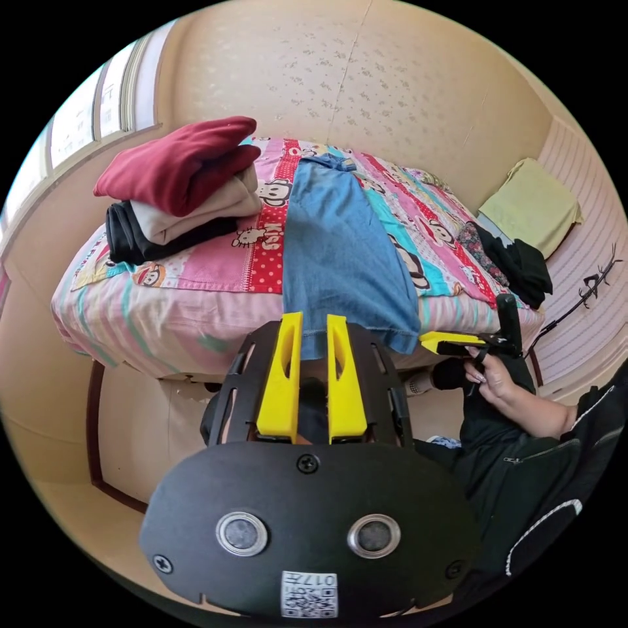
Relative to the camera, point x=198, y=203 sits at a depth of 24 centimeters.
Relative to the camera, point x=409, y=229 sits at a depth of 58 centimeters.
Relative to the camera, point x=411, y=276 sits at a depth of 41 centimeters.
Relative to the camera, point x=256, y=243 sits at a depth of 36 centimeters.
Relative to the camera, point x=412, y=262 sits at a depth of 45 centimeters.
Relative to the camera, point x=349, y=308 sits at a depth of 33 centimeters.
